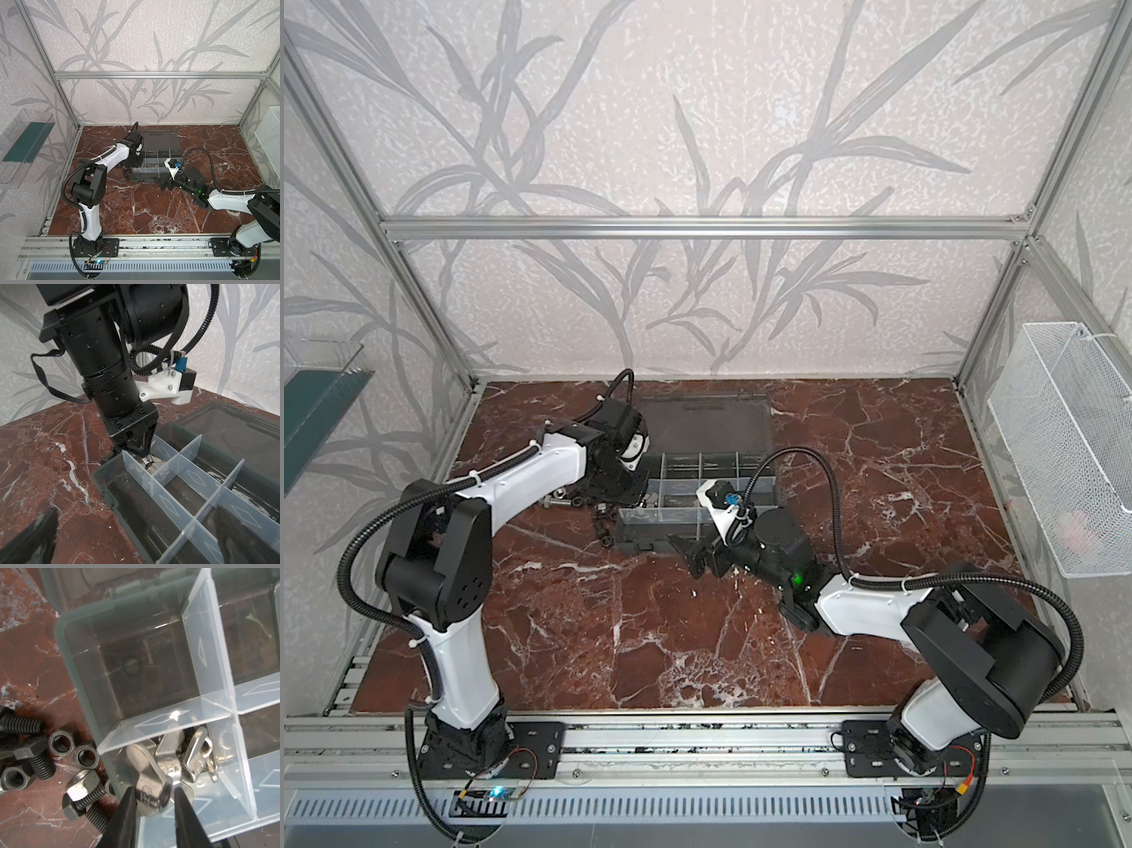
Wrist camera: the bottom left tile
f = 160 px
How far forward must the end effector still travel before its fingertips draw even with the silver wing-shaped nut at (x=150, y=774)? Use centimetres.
1.2
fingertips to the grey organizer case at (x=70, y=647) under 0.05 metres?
No.
